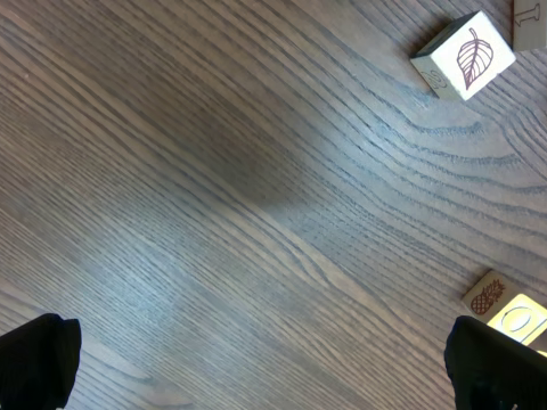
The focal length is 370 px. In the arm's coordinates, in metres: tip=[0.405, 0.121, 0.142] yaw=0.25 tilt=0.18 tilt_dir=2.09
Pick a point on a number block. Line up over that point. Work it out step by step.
Number block: pixel (466, 56)
Spot straight below the gripper: (258, 194)
Error right in the picture ≈ 0.100 m
Error up in the picture ≈ 0.081 m
Picture right, in the arm's axes = (cos(yaw), sin(yaw)) = (cos(0.25), sin(0.25)) = (0.969, 0.247)
Picture up, in the arm's axes = (-sin(yaw), cos(yaw)) = (-0.247, 0.969)
Move = error right × picture right + error up × picture up = 0.100 × (0.969, 0.247) + 0.081 × (-0.247, 0.969) = (0.077, 0.103) m
New position = tip + move = (0.405, 0.121) + (0.077, 0.103) = (0.482, 0.224) m
Distance to move = √(0.077² + 0.103²) = 0.129 m
Lined up to begin with (within 0.02 m)? 0.129 ≥ 0.02, so no
